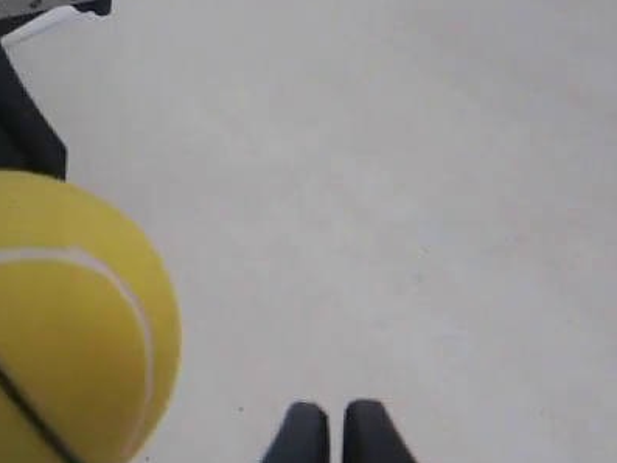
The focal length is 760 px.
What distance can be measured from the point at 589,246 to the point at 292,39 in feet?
1.278

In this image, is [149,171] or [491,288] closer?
[491,288]

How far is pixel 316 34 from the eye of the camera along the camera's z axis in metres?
0.724

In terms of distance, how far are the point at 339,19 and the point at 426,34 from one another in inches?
4.06

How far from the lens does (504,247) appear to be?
17.74 inches

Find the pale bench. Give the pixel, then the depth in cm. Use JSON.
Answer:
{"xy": [546, 221], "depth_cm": 45.9}

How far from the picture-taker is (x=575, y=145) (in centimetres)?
50.8

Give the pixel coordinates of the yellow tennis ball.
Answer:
(56, 337)

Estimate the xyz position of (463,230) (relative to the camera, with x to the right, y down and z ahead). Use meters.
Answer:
(0.096, -0.001, 0.471)

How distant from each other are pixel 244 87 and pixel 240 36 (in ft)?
0.346

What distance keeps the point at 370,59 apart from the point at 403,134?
0.408 ft

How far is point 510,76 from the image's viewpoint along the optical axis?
0.591m

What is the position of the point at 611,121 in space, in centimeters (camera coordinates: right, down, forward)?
(20.7, -7.5, 51.9)

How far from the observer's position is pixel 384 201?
1.678ft

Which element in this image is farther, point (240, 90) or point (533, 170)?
point (240, 90)

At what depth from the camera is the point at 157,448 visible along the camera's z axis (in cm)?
40.0

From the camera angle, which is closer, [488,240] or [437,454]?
[437,454]

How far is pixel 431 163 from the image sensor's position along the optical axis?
53.1cm

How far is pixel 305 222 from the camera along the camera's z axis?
51.4cm
